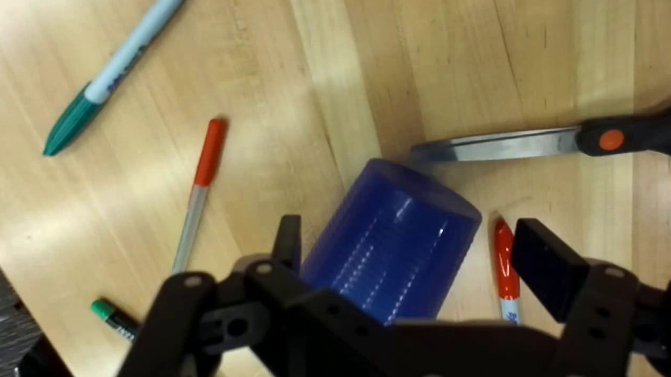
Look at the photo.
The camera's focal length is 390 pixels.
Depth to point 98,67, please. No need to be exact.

about 22 cm

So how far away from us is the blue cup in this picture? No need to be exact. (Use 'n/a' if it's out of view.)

about 16 cm

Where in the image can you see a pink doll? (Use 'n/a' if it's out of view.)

n/a

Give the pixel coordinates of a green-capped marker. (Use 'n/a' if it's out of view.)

124,61

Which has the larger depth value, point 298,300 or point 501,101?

point 501,101

